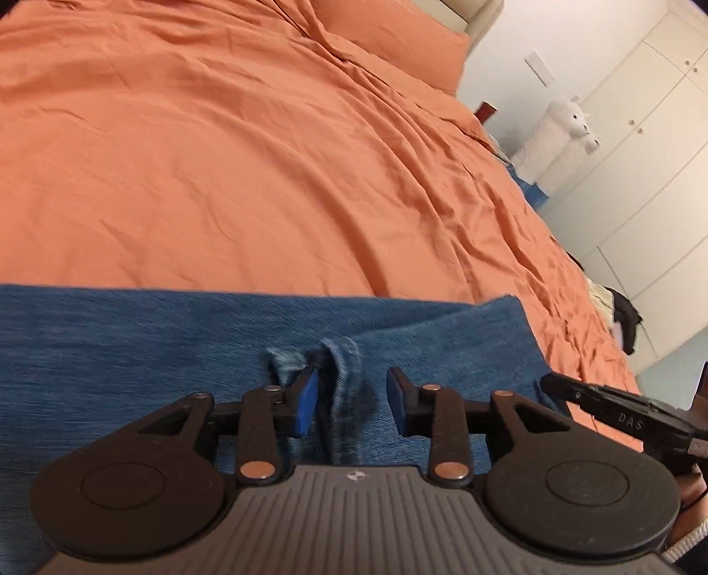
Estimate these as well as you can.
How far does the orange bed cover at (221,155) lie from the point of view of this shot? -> roughly 24 centimetres
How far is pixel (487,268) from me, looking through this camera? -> roughly 37 centimetres
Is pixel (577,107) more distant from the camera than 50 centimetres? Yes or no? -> yes
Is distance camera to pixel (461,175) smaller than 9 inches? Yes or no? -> no
